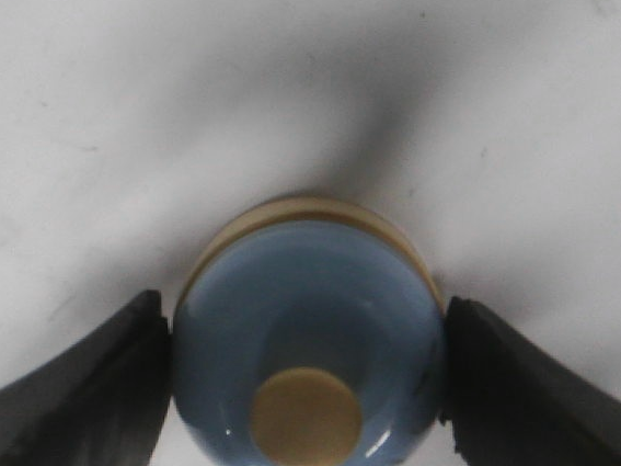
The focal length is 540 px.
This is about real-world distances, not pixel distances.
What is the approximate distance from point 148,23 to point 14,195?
0.052 m

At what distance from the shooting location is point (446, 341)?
111 millimetres

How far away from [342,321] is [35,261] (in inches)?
3.23

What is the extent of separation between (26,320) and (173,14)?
8.3cm

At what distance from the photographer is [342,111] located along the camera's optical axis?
5.00 inches

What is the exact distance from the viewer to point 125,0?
0.403ft

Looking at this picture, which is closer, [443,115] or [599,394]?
[599,394]

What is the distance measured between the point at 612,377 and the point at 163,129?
12.8 cm

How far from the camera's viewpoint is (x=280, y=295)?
9.8cm

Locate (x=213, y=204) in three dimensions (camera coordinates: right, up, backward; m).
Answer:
(-0.024, 0.007, -0.131)

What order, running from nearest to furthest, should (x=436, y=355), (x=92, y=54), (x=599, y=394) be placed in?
(x=599, y=394)
(x=436, y=355)
(x=92, y=54)

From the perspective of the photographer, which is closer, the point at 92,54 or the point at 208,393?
the point at 208,393

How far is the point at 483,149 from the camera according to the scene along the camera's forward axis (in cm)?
12.9

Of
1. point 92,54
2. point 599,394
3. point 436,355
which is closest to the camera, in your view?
point 599,394

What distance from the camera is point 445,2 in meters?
0.123

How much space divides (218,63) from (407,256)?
6.2 centimetres

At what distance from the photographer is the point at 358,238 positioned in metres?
0.105

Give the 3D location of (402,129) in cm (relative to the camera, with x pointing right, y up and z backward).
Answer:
(2.2, 2.5, -12.8)

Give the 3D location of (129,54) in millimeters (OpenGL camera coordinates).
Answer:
(-42, 42, -125)

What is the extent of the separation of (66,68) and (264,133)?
48 millimetres

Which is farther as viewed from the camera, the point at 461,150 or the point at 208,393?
the point at 461,150

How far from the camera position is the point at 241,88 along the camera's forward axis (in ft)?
0.414

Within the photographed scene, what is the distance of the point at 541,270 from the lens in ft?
0.439
